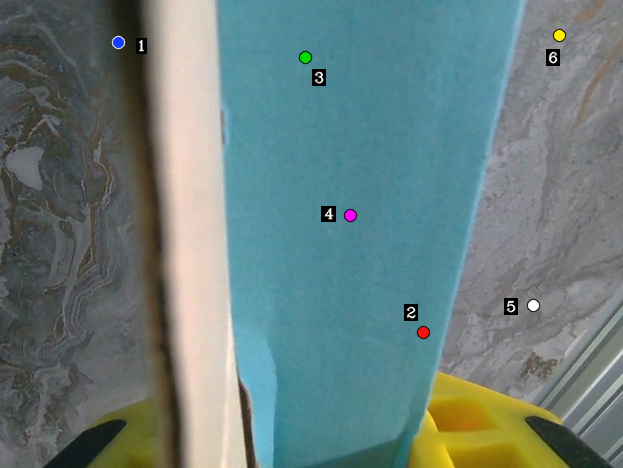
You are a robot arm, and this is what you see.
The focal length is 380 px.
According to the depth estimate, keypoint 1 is 15.5 cm from the camera.
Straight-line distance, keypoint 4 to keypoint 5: 18.3 cm.
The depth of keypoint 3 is 4.4 cm.
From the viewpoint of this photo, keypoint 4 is 5.0 cm away.
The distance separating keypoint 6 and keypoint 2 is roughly 14.9 cm.
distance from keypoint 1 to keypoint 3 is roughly 14.9 cm
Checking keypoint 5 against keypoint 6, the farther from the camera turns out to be keypoint 5.
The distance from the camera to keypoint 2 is 5.5 cm.
